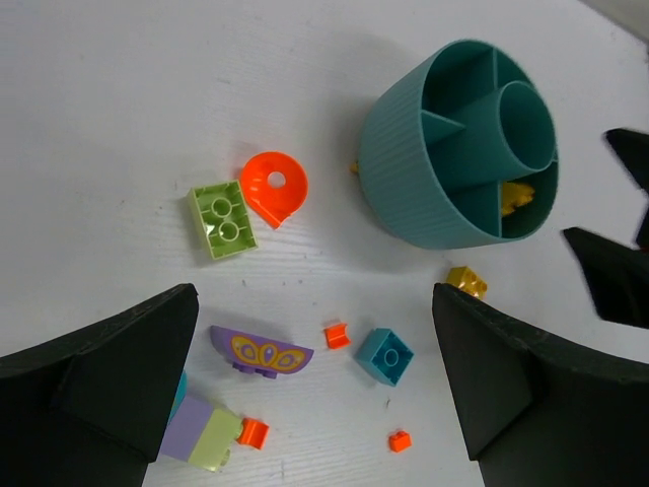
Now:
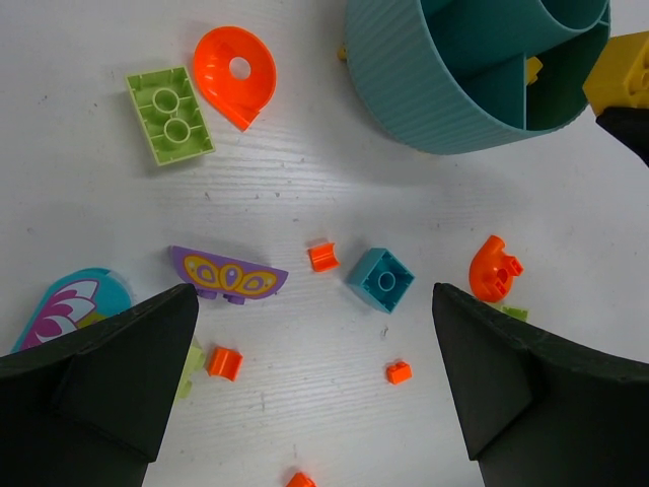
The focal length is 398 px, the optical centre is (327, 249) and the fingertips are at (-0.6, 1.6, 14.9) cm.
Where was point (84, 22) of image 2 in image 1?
[158, 144]
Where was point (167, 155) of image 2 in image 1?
[220, 251]
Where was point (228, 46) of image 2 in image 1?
[270, 164]
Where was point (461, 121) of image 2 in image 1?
[448, 223]
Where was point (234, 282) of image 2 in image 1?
[270, 359]
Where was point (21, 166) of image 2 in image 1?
[98, 258]
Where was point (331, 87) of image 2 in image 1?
[344, 193]
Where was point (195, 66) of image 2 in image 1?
[242, 179]
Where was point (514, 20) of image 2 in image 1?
[490, 159]
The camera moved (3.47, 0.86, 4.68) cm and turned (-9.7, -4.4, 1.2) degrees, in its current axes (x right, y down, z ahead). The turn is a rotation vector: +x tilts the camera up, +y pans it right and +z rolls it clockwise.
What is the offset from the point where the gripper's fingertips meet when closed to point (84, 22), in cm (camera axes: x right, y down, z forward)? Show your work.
In image 1: (158, 144)
Lens distortion: small
With the camera's turn undone = (158, 144) rotated by (9.7, 4.4, -1.2) degrees = (181, 76)
Shift in x = 181 - 84 = 97 px
Pixels from centre = 181 - 327 = -146 px
Depth = (focal length · move right - pixels from centre · move ahead) / shift = (398 · 3.47 - (-146) · 4.68) / 97 = (1381.06 - (-683.28)) / 97 = 2064.34 / 97 = 21.3 cm
Right of the camera ≈ -13.2 cm
Down from the camera ≈ -12.3 cm
From the fingertips = (right, down, depth) - fingertips = (-13.2, -12.3, 21.3) - (-0.6, 1.6, 14.9) = (-12.6, -13.9, 6.4) cm
Is that point where the fingertips would close? no
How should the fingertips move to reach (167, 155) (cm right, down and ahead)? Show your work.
In image 1: (220, 251)
Lens distortion: small
With the camera's turn undone = (220, 251) rotated by (9.7, 4.4, -1.2) degrees = (250, 185)
Shift in x = 250 - 167 = 83 px
Pixels from centre = 250 - 327 = -77 px
Depth = (focal length · move right - pixels from centre · move ahead) / shift = (398 · 3.47 - (-77) · 4.68) / 83 = (1381.06 - (-360.36)) / 83 = 1741.42 / 83 = 21.0 cm
Right of the camera = (x - centre x) · depth / focal length = (167 - 327) · 21.0 / 398 = -8.4 cm
Down from the camera = (y - centre y) · depth / focal length = (155 - 249) · 21.0 / 398 = -5.0 cm
From the fingertips = (right, down, depth) - fingertips = (-8.4, -5.0, 21.0) - (-0.6, 1.6, 14.9) = (-7.8, -6.6, 6.1) cm
Is that point where the fingertips would close? no
